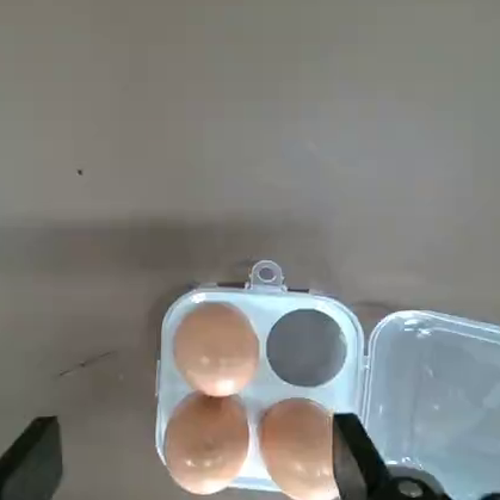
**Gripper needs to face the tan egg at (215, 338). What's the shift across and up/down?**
Right 0.3 cm, then up 0.8 cm

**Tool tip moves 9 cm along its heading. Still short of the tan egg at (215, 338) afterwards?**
No

